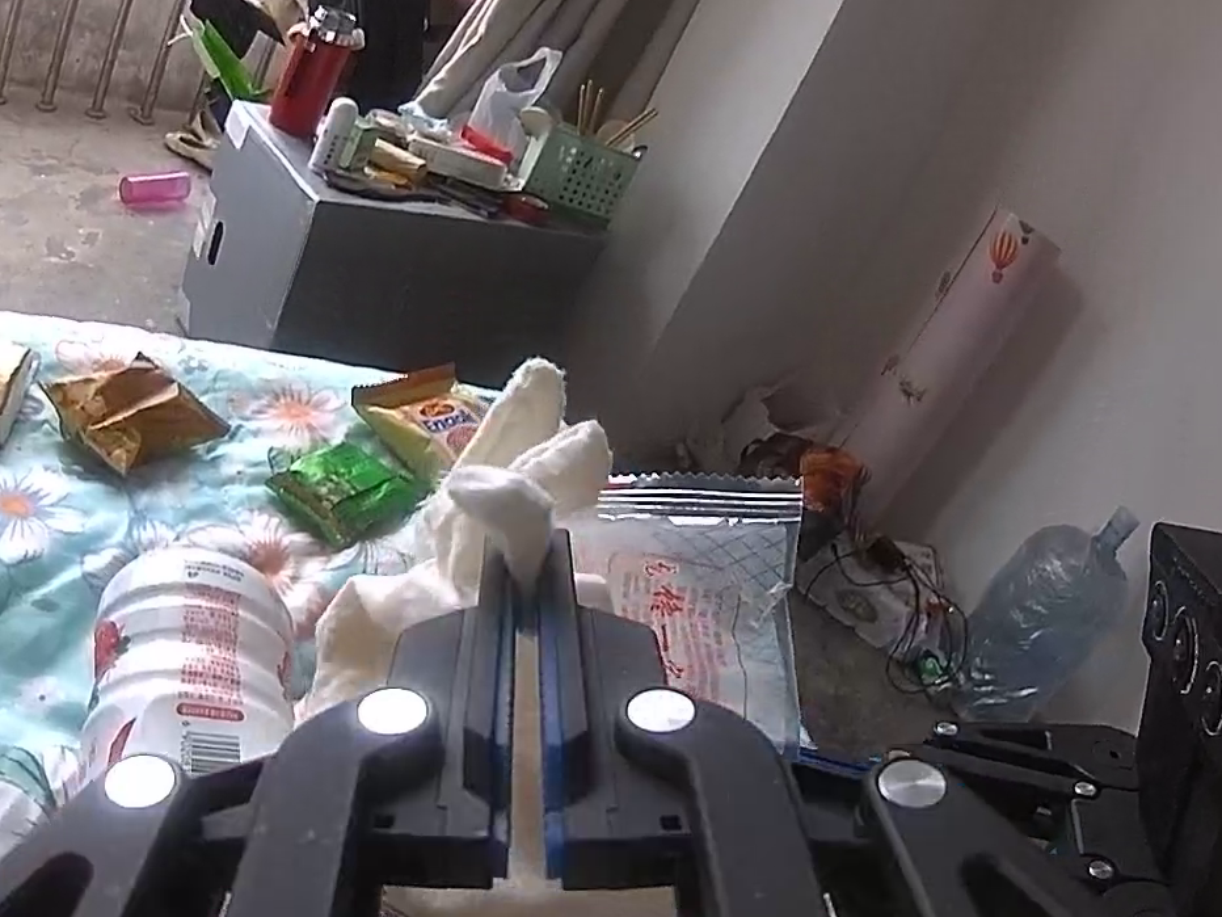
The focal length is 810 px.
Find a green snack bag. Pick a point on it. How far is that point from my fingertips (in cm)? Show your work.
Where the fingertips would meet: at (527, 571), depth ≈ 13.1 cm
Green snack bag: at (338, 492), depth ≈ 37.4 cm
Forward = object depth - fingertip depth = 37.4 - 13.1 = 24.3 cm
Right of the fingertips ≈ -9.0 cm
Down from the fingertips ≈ 2.8 cm
Straight-line distance = √(forward² + right² + down²) = √(24.3² + (-9.0)² + 2.8²) = 26.1 cm
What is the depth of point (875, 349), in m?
1.683
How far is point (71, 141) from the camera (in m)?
1.714
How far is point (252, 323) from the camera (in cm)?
108.3
